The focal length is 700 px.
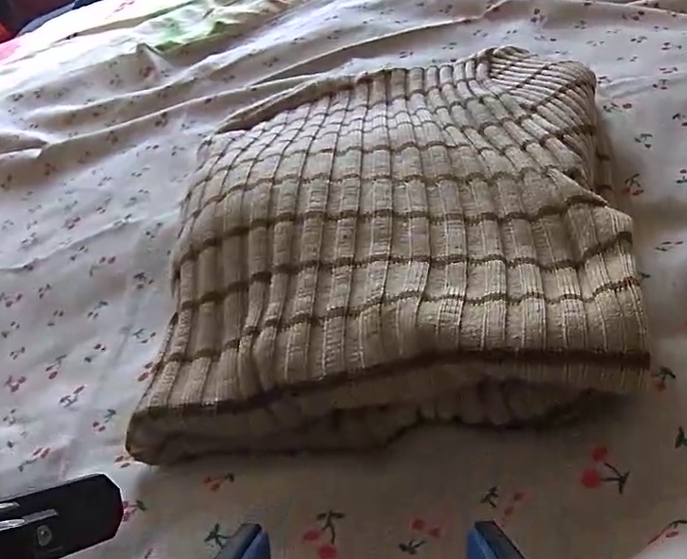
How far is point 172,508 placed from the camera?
0.235 metres

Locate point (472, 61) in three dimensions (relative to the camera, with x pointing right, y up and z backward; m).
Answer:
(0.071, 0.124, -0.380)

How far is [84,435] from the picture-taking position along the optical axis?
0.942 feet

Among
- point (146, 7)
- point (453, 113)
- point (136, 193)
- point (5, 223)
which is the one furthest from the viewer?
point (146, 7)

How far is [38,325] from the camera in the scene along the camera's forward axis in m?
0.394

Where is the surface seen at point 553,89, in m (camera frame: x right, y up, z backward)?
(0.099, 0.093, -0.320)

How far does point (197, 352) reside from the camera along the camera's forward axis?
25.8cm

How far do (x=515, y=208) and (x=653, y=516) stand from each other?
12.4 cm

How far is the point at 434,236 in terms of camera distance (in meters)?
0.258

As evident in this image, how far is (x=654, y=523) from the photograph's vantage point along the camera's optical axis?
0.609ft

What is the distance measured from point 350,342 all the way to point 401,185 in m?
0.085

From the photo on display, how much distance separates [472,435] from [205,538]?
0.095 meters

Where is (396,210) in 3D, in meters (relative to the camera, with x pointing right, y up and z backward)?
(0.020, 0.027, -0.271)

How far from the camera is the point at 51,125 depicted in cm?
63.9

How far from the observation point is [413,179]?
0.943 ft

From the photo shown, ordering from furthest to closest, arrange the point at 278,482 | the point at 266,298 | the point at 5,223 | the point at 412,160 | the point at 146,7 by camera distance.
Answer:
the point at 146,7 → the point at 5,223 → the point at 412,160 → the point at 266,298 → the point at 278,482

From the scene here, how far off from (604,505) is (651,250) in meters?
0.120

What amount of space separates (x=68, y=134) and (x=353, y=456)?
506mm

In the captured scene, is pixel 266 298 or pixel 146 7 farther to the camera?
pixel 146 7

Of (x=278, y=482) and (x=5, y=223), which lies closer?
(x=278, y=482)

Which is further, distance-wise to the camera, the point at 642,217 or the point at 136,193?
the point at 136,193

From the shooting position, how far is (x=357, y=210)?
0.896 ft

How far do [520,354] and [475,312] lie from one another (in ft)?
0.069
